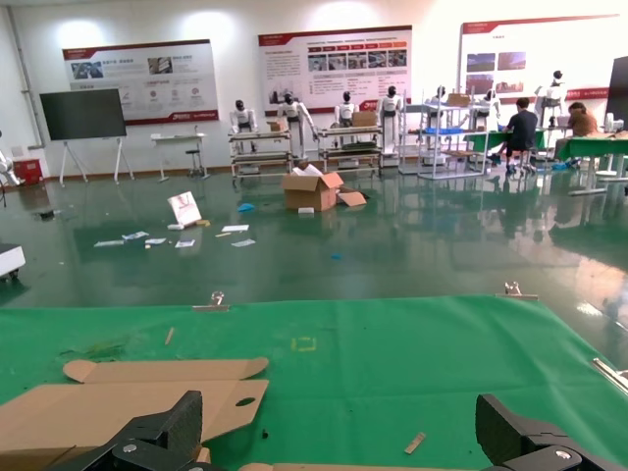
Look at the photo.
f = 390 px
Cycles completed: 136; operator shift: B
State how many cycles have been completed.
136 cycles
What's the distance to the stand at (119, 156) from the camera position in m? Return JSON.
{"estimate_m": 7.18}
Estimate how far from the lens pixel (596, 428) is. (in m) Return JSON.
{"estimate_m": 0.43}
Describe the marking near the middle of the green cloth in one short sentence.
It is a small yellowish square outline.
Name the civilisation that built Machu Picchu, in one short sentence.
Machu Picchu was built by the Inca.
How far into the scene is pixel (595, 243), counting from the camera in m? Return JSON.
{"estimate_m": 3.41}
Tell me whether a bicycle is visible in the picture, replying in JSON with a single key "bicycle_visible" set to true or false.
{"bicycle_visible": false}
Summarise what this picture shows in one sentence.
A green-covered table with flattened cardboard and two dark gripper parts is in the foreground, with a large green-floored room of robots, posters, boxes and seated people behind it.
